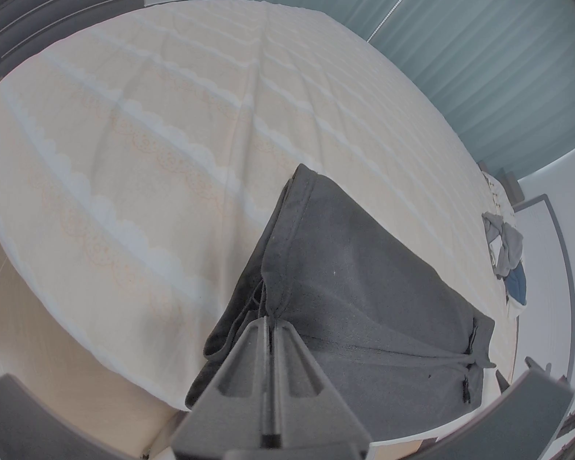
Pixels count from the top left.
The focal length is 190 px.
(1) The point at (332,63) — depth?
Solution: Approx. 31.0 centimetres
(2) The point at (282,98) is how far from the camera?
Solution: Approx. 19.3 centimetres
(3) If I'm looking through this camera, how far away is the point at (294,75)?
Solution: Approx. 22.4 centimetres
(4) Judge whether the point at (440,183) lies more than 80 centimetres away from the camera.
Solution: No
